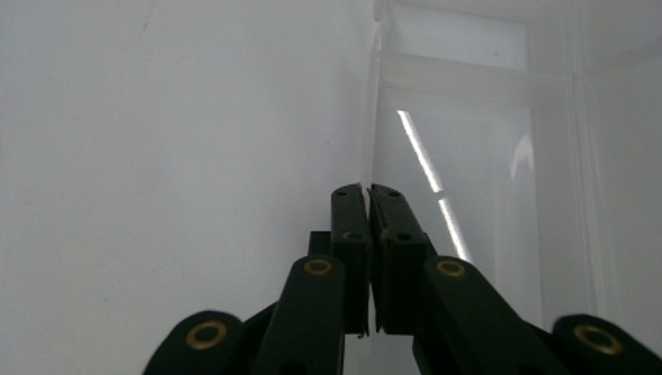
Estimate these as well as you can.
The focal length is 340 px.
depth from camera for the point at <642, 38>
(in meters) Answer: 0.154 meters
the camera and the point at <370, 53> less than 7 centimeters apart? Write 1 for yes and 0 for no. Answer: 0
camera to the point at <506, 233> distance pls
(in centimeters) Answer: 12.6 centimeters
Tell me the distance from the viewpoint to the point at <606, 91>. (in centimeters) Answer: 14.5 centimeters
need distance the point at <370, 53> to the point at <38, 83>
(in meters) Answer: 0.127 meters
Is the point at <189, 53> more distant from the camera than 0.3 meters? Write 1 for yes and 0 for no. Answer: 0
